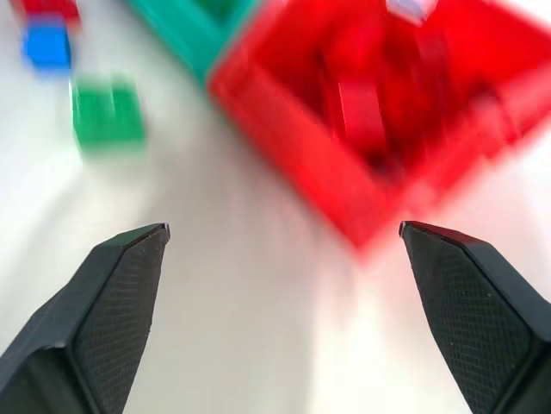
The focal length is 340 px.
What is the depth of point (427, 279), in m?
0.09
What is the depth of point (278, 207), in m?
0.18
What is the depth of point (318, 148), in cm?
15.6
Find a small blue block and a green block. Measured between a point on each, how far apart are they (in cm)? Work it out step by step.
Small blue block: at (46, 47), depth ≈ 19.1 cm
Green block: at (108, 120), depth ≈ 16.8 cm
Difference in the image plane ≈ 6.7 cm
Depth difference = 19.1 - 16.8 = 2.3 cm
Distance = √(difference in the image plane² + depth difference²) = √(6.7² + 2.3²) = 7.1 cm
